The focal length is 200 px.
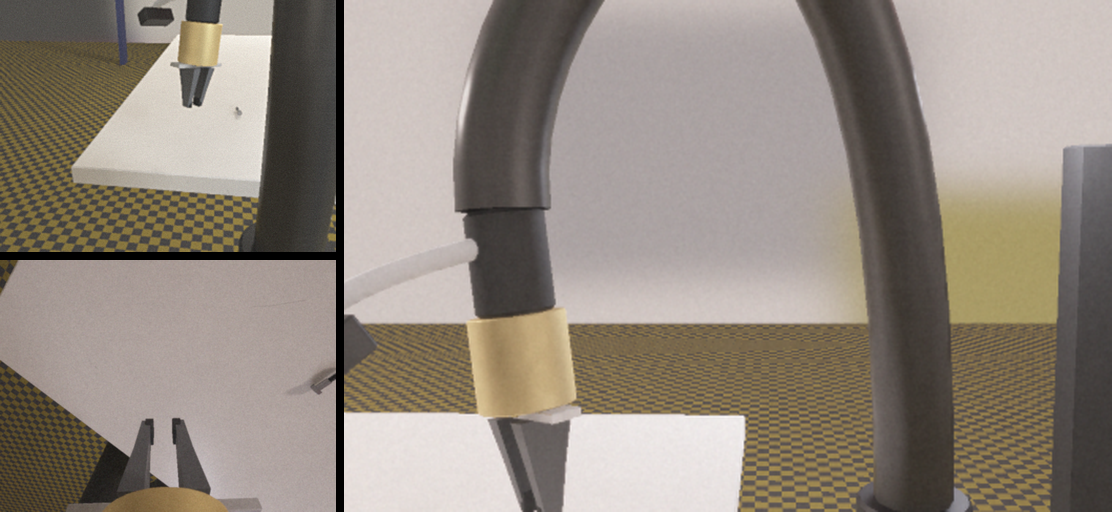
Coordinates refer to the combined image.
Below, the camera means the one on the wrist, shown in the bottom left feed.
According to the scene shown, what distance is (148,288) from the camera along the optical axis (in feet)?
0.521

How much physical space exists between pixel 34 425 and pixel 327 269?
62.86 inches

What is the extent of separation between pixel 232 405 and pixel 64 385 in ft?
0.600

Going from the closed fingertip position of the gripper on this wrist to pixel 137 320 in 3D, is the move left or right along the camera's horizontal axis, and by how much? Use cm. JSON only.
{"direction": "left", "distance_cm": 2.2}

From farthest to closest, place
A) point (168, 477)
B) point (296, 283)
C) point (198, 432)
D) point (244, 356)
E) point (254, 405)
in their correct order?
point (168, 477), point (198, 432), point (254, 405), point (244, 356), point (296, 283)

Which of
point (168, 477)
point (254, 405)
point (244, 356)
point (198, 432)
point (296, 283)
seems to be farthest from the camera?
point (168, 477)

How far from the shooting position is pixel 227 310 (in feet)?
0.527

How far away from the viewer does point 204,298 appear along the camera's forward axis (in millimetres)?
158

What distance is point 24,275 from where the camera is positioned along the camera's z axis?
0.537 ft

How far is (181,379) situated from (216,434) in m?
0.083

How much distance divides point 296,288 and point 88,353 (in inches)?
7.20

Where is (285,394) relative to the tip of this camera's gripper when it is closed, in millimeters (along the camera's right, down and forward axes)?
(118, -22, 37)

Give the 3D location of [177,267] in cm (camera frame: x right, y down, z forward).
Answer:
(0.7, -8.8, 14.9)

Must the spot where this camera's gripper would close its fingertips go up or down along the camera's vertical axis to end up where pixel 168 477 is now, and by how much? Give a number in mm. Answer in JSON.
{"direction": "down", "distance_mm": 100}

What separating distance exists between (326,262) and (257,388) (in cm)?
10.7

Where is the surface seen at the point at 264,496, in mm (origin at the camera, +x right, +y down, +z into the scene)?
(138, 157, 284)

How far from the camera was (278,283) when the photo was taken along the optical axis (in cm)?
14.7

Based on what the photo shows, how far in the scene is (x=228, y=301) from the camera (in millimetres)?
157

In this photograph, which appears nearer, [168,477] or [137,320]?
[137,320]

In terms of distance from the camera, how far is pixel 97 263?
0.153 metres

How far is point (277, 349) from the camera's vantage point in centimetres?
17.3

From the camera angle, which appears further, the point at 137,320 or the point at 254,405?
the point at 254,405

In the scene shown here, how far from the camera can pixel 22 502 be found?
193.9 centimetres

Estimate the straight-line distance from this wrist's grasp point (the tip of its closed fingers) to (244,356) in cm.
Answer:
9.5

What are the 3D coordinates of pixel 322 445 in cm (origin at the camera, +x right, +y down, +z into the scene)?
(17.3, 6.7, 22.4)

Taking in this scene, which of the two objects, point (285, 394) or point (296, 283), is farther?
point (285, 394)
